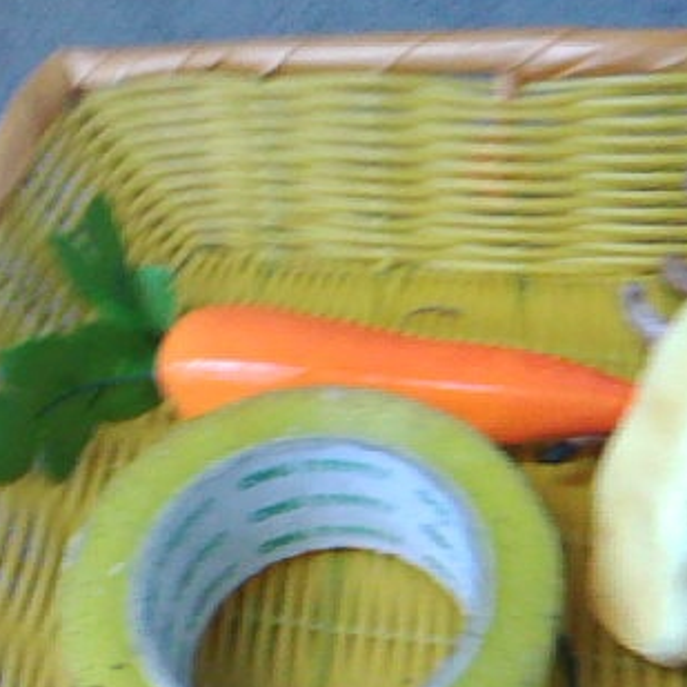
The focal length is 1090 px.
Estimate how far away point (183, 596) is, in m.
0.269
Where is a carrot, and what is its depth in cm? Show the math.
Pixel: (227, 354)
Edges: (159, 356), (633, 396)
Apparent size = √((633 − 159)² + (396 − 356)²) = 476 px
True size ≈ 13.3 cm
Depth = focal length × true size / apparent size = 1090 × 13.3 / 476 = 30.5 cm
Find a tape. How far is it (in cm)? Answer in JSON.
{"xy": [276, 476], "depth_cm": 27.3}
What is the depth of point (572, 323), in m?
0.345
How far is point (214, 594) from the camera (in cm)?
28.5
